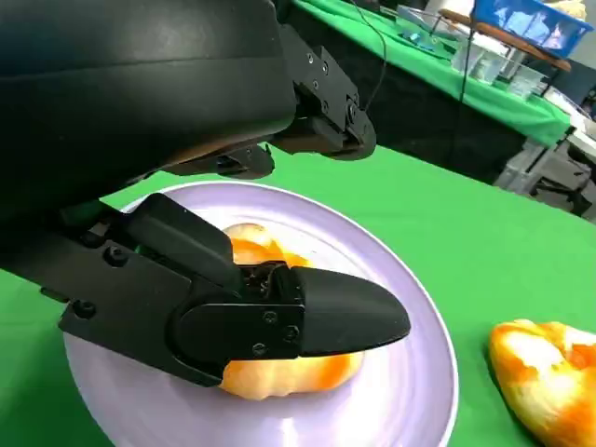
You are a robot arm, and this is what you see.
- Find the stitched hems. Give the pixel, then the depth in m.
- I'd need a view that shows the stitched hems, and this one doesn't.
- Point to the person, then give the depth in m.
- I can't spot any person.
